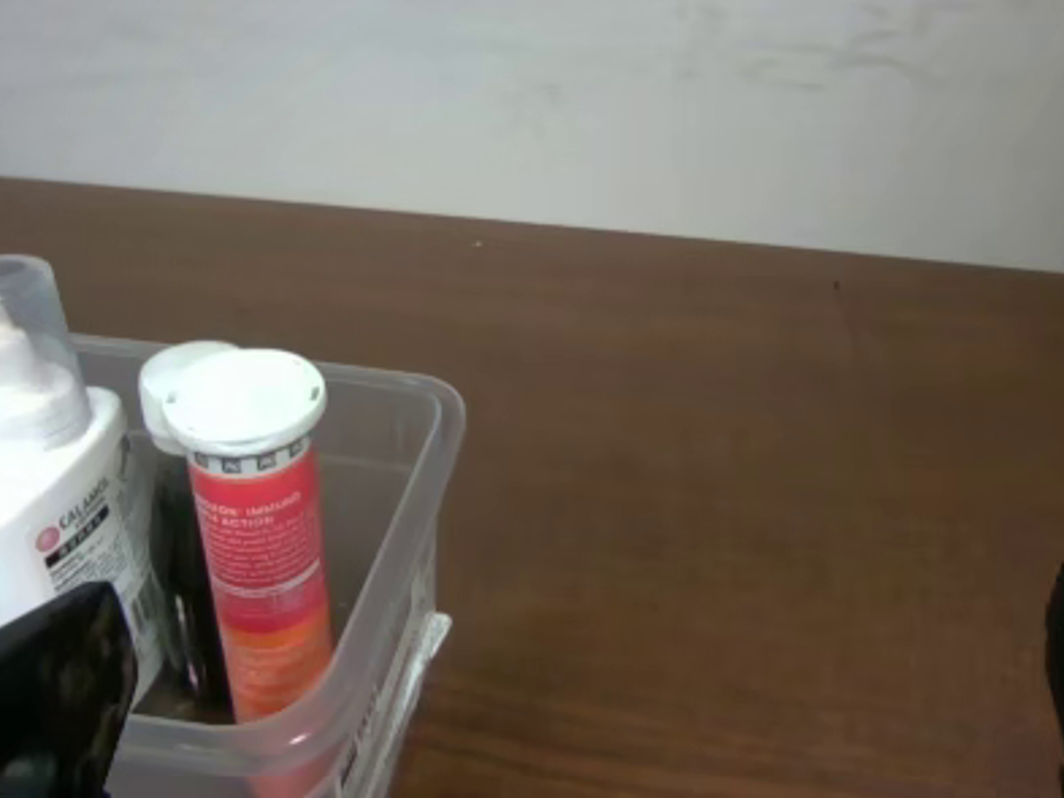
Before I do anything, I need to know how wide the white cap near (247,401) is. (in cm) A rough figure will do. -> 3
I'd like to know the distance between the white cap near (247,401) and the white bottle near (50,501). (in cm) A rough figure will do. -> 8
